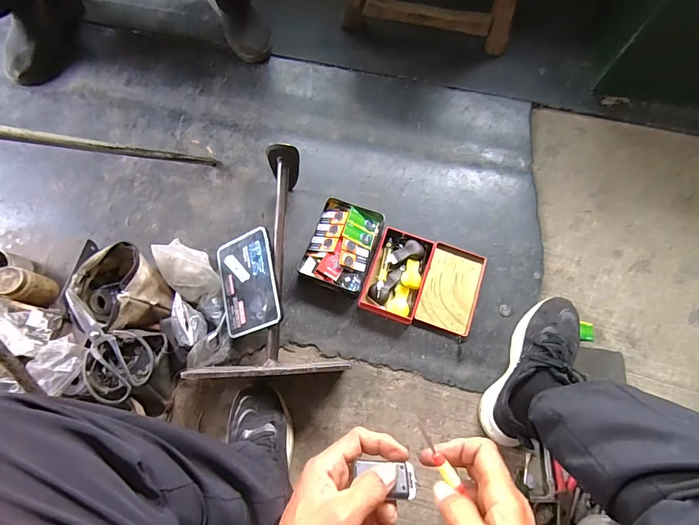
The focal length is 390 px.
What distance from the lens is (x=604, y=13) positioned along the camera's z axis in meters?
0.78

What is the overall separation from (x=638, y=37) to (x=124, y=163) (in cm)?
97.1

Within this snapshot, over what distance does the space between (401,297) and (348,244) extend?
0.434 feet

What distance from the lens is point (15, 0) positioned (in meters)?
0.73

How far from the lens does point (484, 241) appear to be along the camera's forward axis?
0.76 m

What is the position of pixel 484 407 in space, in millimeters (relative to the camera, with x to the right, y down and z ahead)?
(222, 238, 649)

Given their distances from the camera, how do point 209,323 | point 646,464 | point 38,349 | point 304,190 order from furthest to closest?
point 304,190
point 209,323
point 38,349
point 646,464

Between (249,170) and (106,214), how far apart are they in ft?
0.88

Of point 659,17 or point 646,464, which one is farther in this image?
point 659,17

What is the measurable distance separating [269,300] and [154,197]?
0.33 m

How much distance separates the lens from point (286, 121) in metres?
0.81

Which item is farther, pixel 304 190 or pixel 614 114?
pixel 614 114

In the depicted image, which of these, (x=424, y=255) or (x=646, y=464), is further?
(x=424, y=255)

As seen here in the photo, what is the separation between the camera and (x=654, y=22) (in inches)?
26.73

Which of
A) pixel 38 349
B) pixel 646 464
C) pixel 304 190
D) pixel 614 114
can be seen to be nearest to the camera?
pixel 646 464

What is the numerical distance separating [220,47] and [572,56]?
0.75 m

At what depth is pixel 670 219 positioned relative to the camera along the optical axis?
77.9 centimetres

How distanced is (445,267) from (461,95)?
0.39 m

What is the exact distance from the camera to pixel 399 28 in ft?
2.77

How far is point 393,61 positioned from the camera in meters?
0.85

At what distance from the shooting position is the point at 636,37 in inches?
27.85

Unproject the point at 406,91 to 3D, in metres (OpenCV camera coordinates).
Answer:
(0.123, -0.365, 0.843)

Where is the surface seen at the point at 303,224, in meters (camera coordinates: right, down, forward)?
(-0.087, -0.071, 0.737)
